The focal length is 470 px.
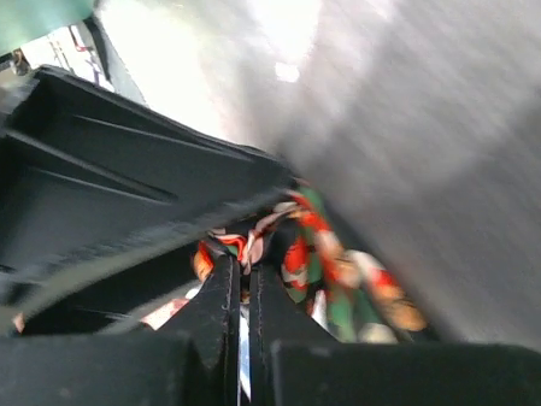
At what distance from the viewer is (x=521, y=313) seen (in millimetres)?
82

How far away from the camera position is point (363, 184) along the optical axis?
0.367 feet

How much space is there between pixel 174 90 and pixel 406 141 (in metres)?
0.178

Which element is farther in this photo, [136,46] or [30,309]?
[136,46]

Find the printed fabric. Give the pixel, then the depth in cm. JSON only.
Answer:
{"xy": [323, 260], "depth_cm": 13.5}

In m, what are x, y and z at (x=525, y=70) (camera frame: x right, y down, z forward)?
(0.032, -0.017, 0.060)

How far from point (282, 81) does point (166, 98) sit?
15.8 centimetres

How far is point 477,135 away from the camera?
7.2 cm

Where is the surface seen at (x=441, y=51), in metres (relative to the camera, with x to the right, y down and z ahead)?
(0.025, -0.023, 0.071)

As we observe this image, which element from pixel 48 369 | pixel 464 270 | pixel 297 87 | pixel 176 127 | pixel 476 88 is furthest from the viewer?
pixel 176 127

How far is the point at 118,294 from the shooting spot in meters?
0.159

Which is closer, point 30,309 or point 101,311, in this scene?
point 30,309

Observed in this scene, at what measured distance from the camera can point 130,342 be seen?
4.0 centimetres

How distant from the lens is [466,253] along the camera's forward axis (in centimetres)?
8.8

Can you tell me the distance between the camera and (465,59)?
68mm

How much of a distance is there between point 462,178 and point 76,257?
9.6 cm

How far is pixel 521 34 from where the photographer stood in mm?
58

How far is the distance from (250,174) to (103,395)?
111mm
